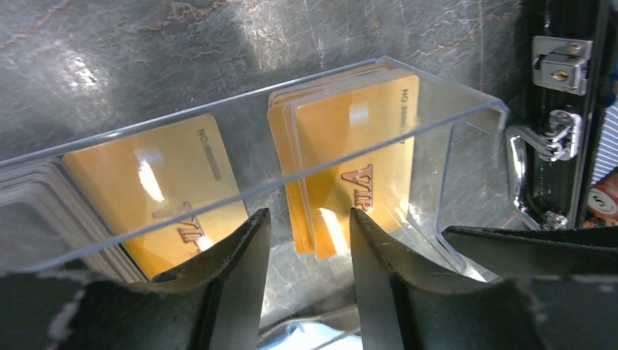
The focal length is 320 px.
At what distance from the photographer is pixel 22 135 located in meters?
0.106

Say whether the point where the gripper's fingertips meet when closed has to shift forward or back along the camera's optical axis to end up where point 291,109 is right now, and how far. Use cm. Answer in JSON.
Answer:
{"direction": "back", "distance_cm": 2.6}

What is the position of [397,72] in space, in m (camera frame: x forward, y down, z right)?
(0.137, -0.045, 0.036)

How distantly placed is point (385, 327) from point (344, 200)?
8.1cm

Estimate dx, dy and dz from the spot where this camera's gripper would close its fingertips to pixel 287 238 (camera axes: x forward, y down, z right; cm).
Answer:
(3.1, 1.7, -1.3)

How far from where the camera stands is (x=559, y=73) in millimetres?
141

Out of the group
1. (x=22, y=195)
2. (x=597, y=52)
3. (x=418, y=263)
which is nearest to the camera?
(x=418, y=263)

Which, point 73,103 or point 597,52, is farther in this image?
point 597,52

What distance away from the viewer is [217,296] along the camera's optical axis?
63 millimetres

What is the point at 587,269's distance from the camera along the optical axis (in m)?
0.142

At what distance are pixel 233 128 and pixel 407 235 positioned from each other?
0.150 metres

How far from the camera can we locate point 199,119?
0.409 ft

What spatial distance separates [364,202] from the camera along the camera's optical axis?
15.8 centimetres

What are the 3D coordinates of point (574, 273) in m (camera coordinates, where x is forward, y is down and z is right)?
(0.147, 0.046, 0.122)

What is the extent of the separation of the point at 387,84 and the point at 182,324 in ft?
0.378

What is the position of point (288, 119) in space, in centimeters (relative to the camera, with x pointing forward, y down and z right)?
(12.6, -2.2, -1.0)

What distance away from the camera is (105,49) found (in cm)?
10.2

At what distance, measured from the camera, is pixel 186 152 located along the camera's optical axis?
128 mm

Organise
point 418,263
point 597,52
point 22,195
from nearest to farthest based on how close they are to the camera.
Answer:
point 418,263
point 22,195
point 597,52

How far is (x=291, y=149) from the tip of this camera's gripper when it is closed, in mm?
35

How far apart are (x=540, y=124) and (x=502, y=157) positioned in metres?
0.044

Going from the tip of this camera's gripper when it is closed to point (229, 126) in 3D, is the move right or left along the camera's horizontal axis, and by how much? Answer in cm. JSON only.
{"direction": "left", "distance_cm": 3.3}

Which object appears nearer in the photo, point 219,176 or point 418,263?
point 418,263

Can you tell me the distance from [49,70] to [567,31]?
0.654 ft

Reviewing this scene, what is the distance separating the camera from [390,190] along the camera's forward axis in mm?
163

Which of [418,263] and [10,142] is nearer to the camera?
[418,263]

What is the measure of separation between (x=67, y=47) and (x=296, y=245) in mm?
120
